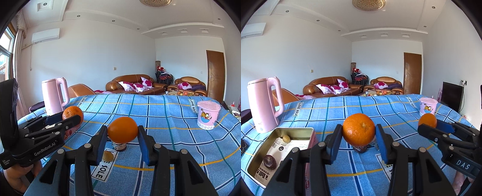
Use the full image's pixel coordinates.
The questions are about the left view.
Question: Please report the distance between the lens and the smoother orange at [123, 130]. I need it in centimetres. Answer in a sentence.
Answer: The distance from the camera to the smoother orange at [123, 130] is 10.6 centimetres.

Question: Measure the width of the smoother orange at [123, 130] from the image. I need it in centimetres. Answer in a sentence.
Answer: The smoother orange at [123, 130] is approximately 3.7 centimetres in width.

